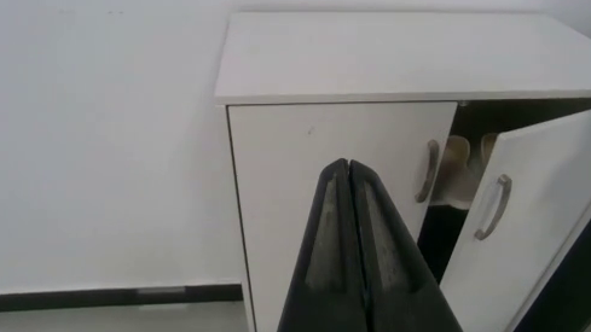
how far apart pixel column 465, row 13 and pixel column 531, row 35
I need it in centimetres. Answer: 11.1
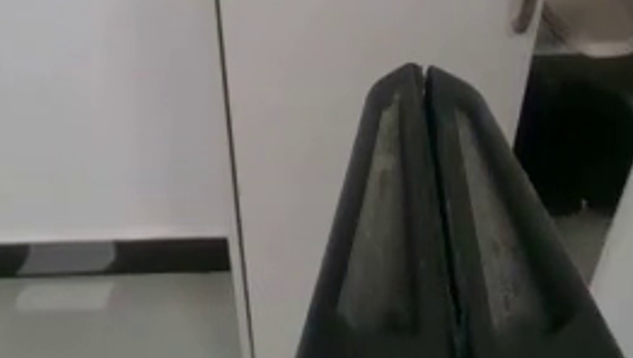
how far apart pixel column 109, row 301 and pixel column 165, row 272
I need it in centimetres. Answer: 8.6
